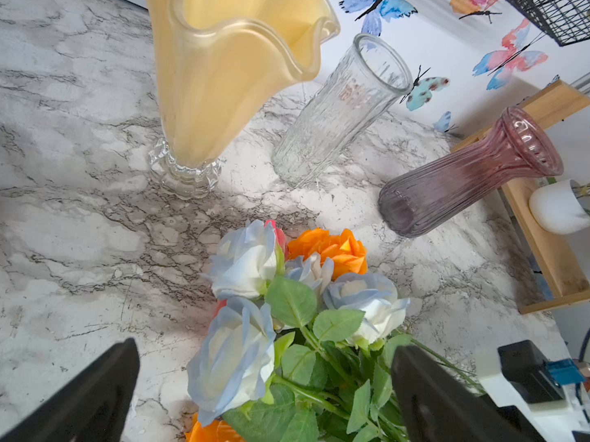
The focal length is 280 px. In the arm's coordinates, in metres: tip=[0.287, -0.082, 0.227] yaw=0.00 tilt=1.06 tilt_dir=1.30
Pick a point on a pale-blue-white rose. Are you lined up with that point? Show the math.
Pale-blue-white rose: at (232, 366)
Where the gripper would land if it went straight down: (169, 366)
Error right in the picture ≈ 0.022 m
Error up in the picture ≈ -0.001 m
Picture right, in the arm's axes = (cos(yaw), sin(yaw)) = (cos(0.00), sin(0.00)) = (1.000, 0.000)
Picture up, in the arm's axes = (-sin(yaw), cos(yaw)) = (0.000, 1.000)
Move = error right × picture right + error up × picture up = 0.022 × (1.000, 0.000) + (-0.001) × (0.000, 1.000) = (0.022, -0.001) m
Goal = tip + move = (0.287, -0.082) + (0.022, -0.001) = (0.309, -0.083) m
Length of the move = √(0.022² + (-0.001)²) = 0.022 m
Lined up (within 0.02 m)? 0.022 ≥ 0.02, so no
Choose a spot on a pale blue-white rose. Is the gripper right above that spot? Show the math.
Pale blue-white rose: at (368, 293)
Where the gripper would land if it went straight down: (169, 366)
Error right in the picture ≈ 0.124 m
Error up in the picture ≈ 0.046 m
Picture right, in the arm's axes = (cos(yaw), sin(yaw)) = (cos(0.00), sin(0.00)) = (1.000, 0.000)
Picture up, in the arm's axes = (-sin(yaw), cos(yaw)) = (0.000, 1.000)
Move = error right × picture right + error up × picture up = 0.124 × (1.000, 0.000) + 0.046 × (0.000, 1.000) = (0.124, 0.046) m
Goal = tip + move = (0.287, -0.082) + (0.124, 0.046) = (0.411, -0.036) m
Length of the move = √(0.124² + 0.046²) = 0.132 m
Lined up (within 0.02 m)? 0.132 ≥ 0.02, so no
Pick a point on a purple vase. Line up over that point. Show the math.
Purple vase: at (425, 195)
Where the gripper would land if it went straight down: (169, 366)
Error right in the picture ≈ 0.321 m
Error up in the picture ≈ 0.207 m
Picture right, in the arm's axes = (cos(yaw), sin(yaw)) = (cos(0.00), sin(0.00)) = (1.000, 0.000)
Picture up, in the arm's axes = (-sin(yaw), cos(yaw)) = (0.000, 1.000)
Move = error right × picture right + error up × picture up = 0.321 × (1.000, 0.000) + 0.207 × (0.000, 1.000) = (0.321, 0.207) m
Goal = tip + move = (0.287, -0.082) + (0.321, 0.207) = (0.608, 0.125) m
Length of the move = √(0.321² + 0.207²) = 0.382 m
Lined up before moving (within 0.02 m)? 0.382 ≥ 0.02, so no
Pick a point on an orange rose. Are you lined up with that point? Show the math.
Orange rose: at (340, 248)
Where the gripper would land if it went straight down: (169, 366)
Error right in the picture ≈ 0.149 m
Error up in the picture ≈ 0.103 m
Picture right, in the arm's axes = (cos(yaw), sin(yaw)) = (cos(0.00), sin(0.00)) = (1.000, 0.000)
Picture up, in the arm's axes = (-sin(yaw), cos(yaw)) = (0.000, 1.000)
Move = error right × picture right + error up × picture up = 0.149 × (1.000, 0.000) + 0.103 × (0.000, 1.000) = (0.149, 0.103) m
Goal = tip + move = (0.287, -0.082) + (0.149, 0.103) = (0.436, 0.021) m
Length of the move = √(0.149² + 0.103²) = 0.181 m
Lined up (within 0.02 m)? 0.181 ≥ 0.02, so no
